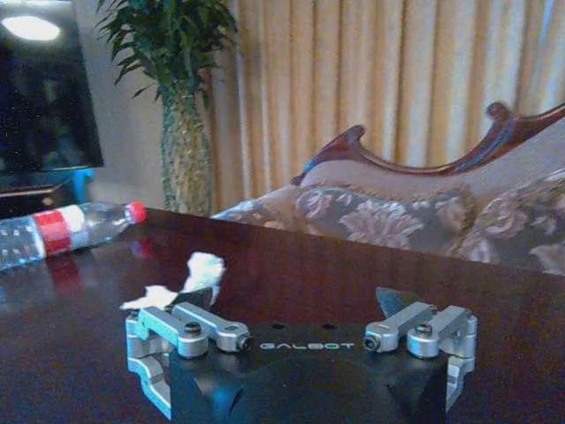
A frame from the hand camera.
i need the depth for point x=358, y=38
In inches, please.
Point x=358, y=38 is at a depth of 77 in.
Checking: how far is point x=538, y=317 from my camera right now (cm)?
From the viewpoint of this photo, point x=538, y=317 is 28 cm away.
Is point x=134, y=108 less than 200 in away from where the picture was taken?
Yes
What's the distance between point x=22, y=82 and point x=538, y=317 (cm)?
The distance from point x=22, y=82 to point x=538, y=317 is 246 cm.
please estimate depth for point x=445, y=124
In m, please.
Point x=445, y=124 appears at a camera distance of 1.87 m.
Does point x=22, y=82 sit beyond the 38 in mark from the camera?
Yes
